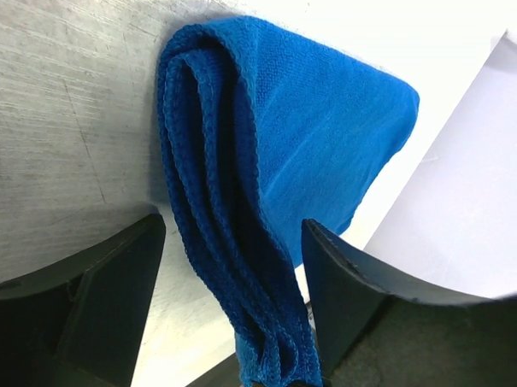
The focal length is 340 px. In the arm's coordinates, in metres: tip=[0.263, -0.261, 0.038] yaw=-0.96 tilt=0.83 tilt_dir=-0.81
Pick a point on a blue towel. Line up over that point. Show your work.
Blue towel: at (280, 126)
Going straight down, the gripper lands at: (230, 224)
Error right in the picture ≈ 0.041 m
Error up in the picture ≈ 0.027 m
Picture right, in the arm's axes = (cos(yaw), sin(yaw)) = (cos(-0.96), sin(-0.96)) = (0.574, -0.819)
Picture up, in the arm's axes = (-sin(yaw), cos(yaw)) = (0.819, 0.574)
Move = error right × picture right + error up × picture up = 0.041 × (0.574, -0.819) + 0.027 × (0.819, 0.574) = (0.046, -0.018) m
New position = tip + move = (0.263, -0.261) + (0.046, -0.018) = (0.309, -0.279) m
Distance to move = √(0.046² + (-0.018)²) = 0.049 m
Already lined up (within 0.02 m)? 0.049 ≥ 0.02, so no
